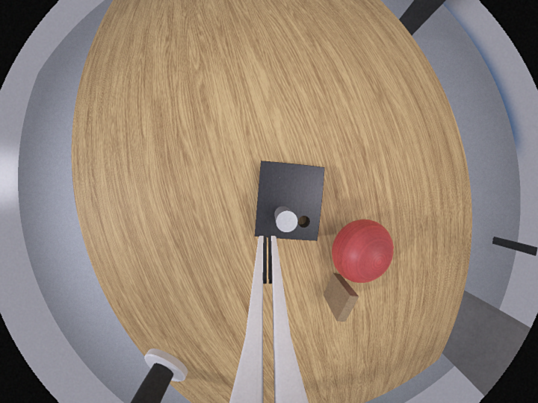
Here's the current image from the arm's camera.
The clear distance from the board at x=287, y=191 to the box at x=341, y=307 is 0.055 meters.
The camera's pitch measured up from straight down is 3°.
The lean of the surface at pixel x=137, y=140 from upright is 90°.
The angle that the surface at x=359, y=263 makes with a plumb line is 55°.
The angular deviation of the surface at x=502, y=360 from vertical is 0°.
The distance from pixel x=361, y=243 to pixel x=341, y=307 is 0.071 meters.
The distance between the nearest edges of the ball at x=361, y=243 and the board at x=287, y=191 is 0.017 meters.
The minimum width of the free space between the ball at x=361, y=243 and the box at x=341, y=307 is 0.008 meters.
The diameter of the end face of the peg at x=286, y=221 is 0.016 meters.
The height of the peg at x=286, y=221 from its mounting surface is 0.043 meters.
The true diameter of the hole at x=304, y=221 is 0.012 meters.
